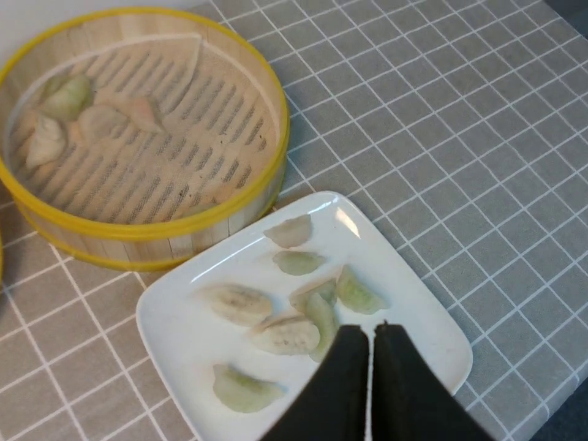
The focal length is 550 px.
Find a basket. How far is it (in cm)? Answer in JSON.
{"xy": [144, 193], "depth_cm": 50.3}
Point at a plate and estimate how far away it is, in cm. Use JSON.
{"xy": [193, 340], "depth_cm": 47.5}
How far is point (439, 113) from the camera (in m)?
0.688
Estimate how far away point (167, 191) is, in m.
0.509
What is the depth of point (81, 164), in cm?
50.2
